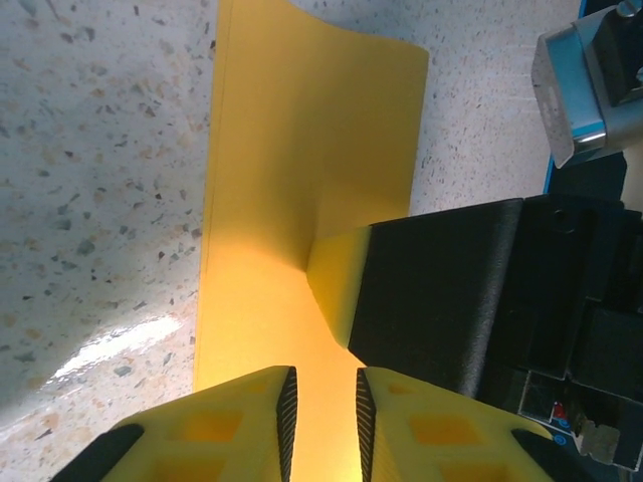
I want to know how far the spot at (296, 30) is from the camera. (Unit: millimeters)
approximately 124mm
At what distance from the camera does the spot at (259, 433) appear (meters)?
approximately 0.062m
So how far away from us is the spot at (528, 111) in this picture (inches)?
approximately 14.9in
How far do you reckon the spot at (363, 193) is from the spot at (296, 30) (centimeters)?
approximately 7.3cm
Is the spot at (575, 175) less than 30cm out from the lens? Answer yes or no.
no
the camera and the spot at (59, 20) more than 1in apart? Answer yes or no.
yes
